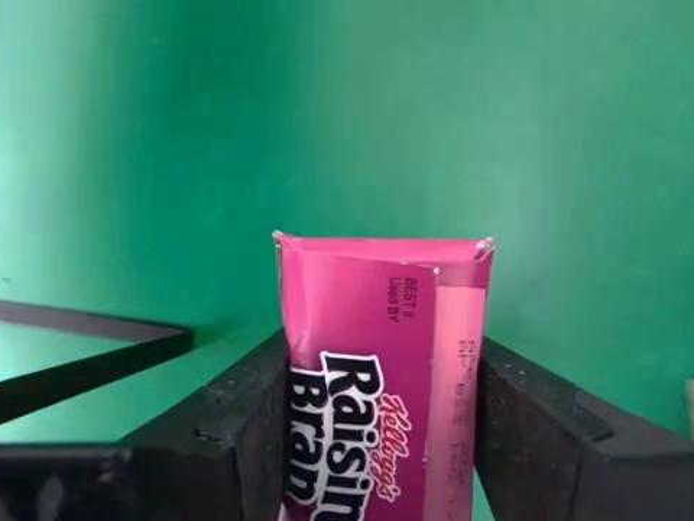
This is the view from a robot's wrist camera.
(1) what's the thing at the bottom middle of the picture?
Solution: it's a small pink box of kellogg's raisin bran cereal.
(2) What distance separates the pink Raisin Bran cereal box at column 382, row 361 from the camera? A rough figure will do.
Solution: about 0.08 m
(3) Can you estimate how far the point at column 593, row 469 is from the pink Raisin Bran cereal box at column 382, row 361? A rough figure will do.
Solution: about 0.03 m
(4) Which of the point at column 593, row 469 and the point at column 480, row 445 is the camera farther from?
Solution: the point at column 480, row 445
(5) Please tell me the depth of the point at column 65, row 77 as seen from the camera. A rough figure will do.
Solution: about 0.23 m
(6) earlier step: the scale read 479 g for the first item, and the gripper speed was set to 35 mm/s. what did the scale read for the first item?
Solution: 479 g
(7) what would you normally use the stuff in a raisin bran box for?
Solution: eating, usually for breakfast
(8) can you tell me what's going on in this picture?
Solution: a dark gripper has its jaws on either side of a small pink raisin bran box, with a green surface behind it and a dark angled piece at the left.
